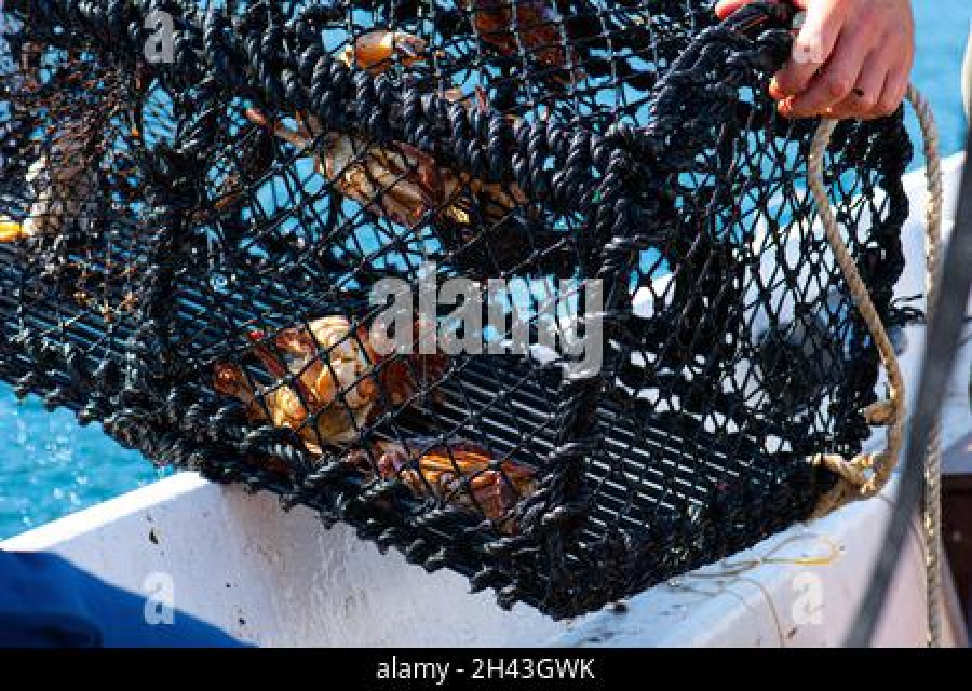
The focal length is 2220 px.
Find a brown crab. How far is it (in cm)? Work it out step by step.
Pixel: (398, 178)
Opposite edges: (247, 115), (506, 214)
Apparent size = √((506 - 247)² + (214 - 115)²) = 277 px
Actual size ≈ 19.0 cm
Depth = focal length × actual size / apparent size = 2220 × 19.0 / 277 = 152.3 cm
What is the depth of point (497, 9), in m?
1.668
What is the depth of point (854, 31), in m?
1.434
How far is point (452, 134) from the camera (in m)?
1.404
